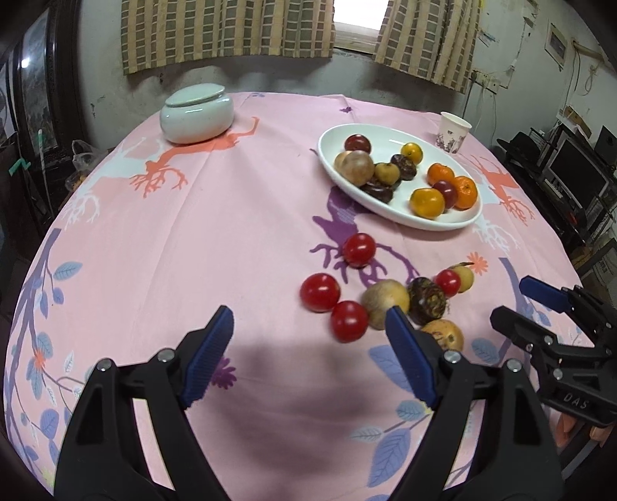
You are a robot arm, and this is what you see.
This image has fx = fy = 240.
What's the z-distance of the paper cup at (453,127) from the camera?

36.7 cm.

Find the true width of the red cherry tomato at (320,291).

3.1 cm.

At what distance from the camera does the red cherry tomato at (320,291) appear?

17.4 cm.

Where along the depth axis is the white jar at (196,113), counting from the camera?

30.4 cm.

